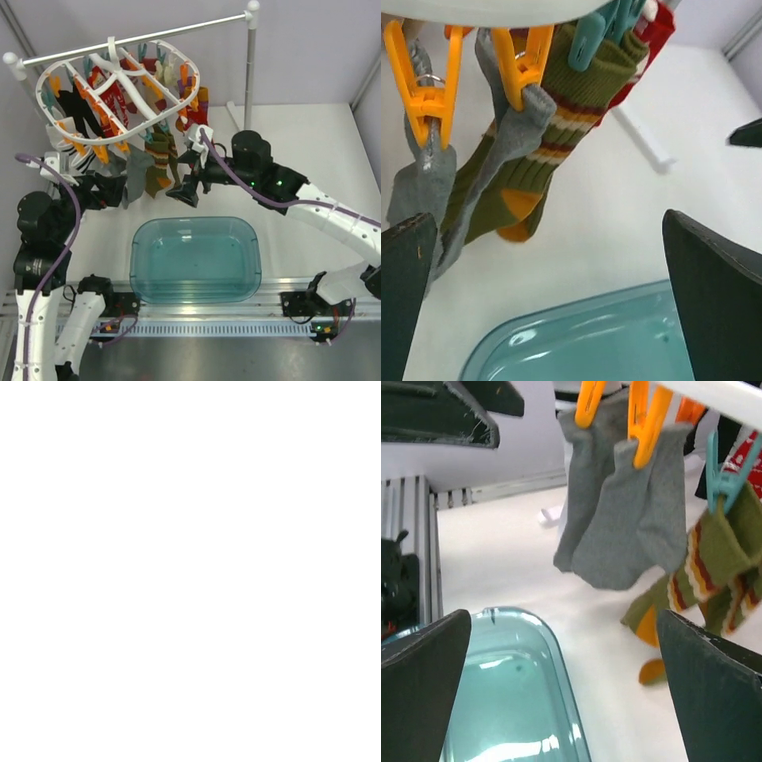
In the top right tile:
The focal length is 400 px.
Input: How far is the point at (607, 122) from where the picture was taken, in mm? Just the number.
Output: 694
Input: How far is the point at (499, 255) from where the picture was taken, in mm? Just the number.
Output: 505
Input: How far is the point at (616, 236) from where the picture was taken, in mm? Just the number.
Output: 588
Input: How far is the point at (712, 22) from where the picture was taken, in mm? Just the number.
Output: 924
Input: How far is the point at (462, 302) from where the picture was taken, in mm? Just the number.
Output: 461
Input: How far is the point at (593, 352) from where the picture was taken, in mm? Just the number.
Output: 500
